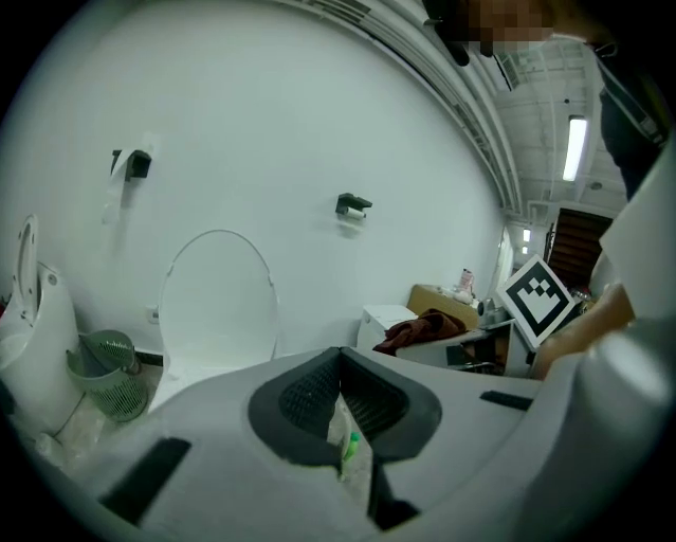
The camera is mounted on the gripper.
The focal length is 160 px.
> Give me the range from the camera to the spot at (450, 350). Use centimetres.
Around 12.7cm
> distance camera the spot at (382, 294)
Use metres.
Around 1.195m
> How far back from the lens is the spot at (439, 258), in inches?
Around 58.3in
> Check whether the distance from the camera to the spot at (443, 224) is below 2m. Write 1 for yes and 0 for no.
1
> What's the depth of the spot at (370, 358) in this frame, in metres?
Around 0.091m
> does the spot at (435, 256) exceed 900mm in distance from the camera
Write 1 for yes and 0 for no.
1
